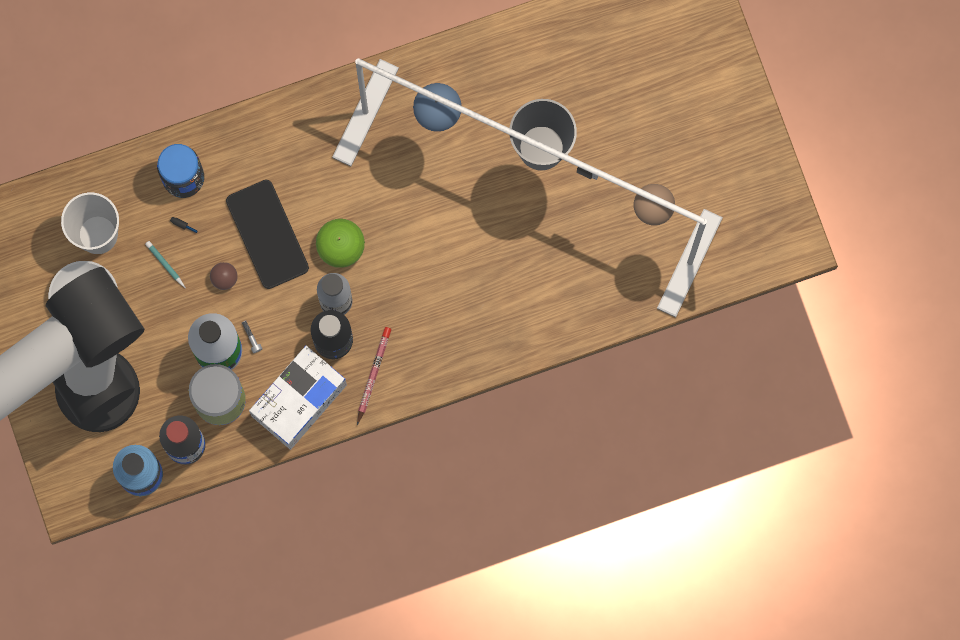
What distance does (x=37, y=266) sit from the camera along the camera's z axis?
5.568 metres

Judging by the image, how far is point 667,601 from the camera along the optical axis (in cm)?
641.3

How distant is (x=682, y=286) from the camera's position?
18.215ft

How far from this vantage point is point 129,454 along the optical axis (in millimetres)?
5391

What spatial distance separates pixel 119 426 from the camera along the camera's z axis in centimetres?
553.3

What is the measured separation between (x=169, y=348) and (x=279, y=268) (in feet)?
0.640

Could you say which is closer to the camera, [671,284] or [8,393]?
[8,393]

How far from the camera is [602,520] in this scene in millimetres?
6433

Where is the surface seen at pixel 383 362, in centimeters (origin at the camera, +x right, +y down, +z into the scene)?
(-13.8, 6.1, 554.7)

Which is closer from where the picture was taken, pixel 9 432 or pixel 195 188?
pixel 195 188

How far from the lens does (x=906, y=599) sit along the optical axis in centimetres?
641.4

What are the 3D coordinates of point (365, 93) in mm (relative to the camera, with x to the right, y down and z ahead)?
(-161, -319, 5454)

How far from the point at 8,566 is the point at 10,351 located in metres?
1.431

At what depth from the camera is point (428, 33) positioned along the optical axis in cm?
655.6

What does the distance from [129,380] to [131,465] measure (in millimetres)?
118

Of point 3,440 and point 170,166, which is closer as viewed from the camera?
point 170,166

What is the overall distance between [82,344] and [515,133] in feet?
2.205
